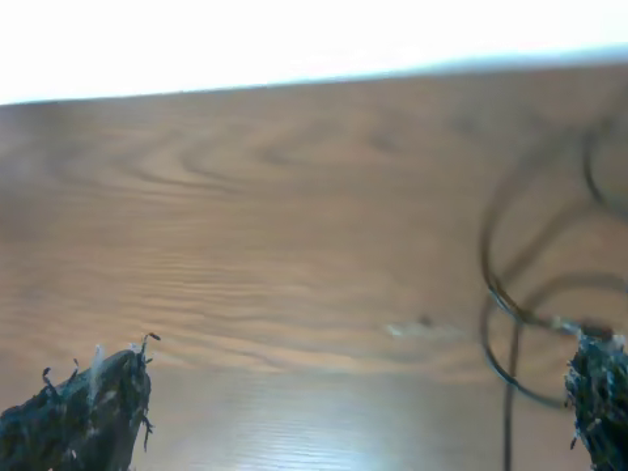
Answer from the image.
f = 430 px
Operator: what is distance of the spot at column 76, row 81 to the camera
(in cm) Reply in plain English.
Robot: Looks like 59.3 cm.
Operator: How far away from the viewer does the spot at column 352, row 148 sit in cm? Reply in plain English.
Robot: Roughly 49.6 cm.
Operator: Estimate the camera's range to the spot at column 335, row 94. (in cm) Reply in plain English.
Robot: I'd say 52.3 cm.
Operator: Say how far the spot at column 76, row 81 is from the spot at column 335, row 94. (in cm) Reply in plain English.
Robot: Looks like 35.4 cm.
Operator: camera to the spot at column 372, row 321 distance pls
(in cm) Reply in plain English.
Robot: The spot at column 372, row 321 sits about 43.5 cm away.
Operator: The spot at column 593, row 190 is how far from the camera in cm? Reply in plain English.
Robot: It's about 41.2 cm away.
